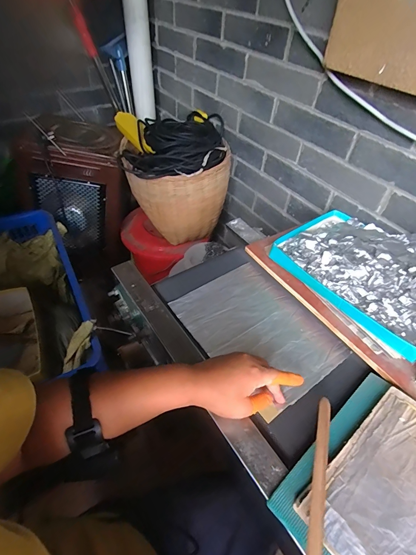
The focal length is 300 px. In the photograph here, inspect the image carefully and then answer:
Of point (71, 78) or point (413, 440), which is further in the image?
point (71, 78)

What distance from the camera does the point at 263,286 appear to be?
0.585m

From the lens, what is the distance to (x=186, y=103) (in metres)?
1.135

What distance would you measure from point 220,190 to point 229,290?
445 mm

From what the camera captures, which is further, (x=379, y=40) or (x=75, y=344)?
(x=75, y=344)

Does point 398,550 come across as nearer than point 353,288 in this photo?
Yes

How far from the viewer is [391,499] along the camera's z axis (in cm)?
31.0

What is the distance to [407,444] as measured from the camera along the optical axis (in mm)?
352

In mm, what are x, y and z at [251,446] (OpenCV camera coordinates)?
(54, 210, 375)

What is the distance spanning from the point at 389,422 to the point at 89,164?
3.250ft

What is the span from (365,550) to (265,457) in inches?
4.77

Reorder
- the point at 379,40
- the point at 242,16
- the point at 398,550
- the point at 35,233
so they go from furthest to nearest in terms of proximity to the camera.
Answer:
the point at 35,233, the point at 242,16, the point at 379,40, the point at 398,550

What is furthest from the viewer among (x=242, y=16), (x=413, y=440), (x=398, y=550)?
(x=242, y=16)

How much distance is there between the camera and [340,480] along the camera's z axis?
12.77 inches

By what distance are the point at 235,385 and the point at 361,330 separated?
0.813 feet

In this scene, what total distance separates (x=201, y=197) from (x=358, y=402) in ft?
2.148

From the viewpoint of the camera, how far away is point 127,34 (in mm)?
1026

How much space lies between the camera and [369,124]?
1.936 ft

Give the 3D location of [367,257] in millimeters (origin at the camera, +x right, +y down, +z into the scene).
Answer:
(288, -36, 544)

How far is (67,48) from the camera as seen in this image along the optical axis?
978 mm

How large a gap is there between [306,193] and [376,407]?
21.82 inches

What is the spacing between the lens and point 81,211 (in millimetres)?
1055

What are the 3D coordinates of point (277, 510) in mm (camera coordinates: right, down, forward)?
(74, 248, 321)
